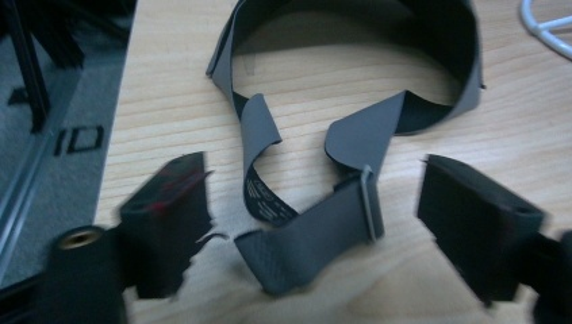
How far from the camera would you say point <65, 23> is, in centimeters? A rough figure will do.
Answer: 114 cm
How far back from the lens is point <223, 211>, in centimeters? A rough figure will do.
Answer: 13 cm
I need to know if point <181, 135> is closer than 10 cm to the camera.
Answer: no
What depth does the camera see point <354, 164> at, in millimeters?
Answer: 124 mm
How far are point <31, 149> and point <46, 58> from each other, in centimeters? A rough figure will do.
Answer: 47 cm
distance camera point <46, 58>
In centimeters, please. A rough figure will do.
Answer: 121 cm
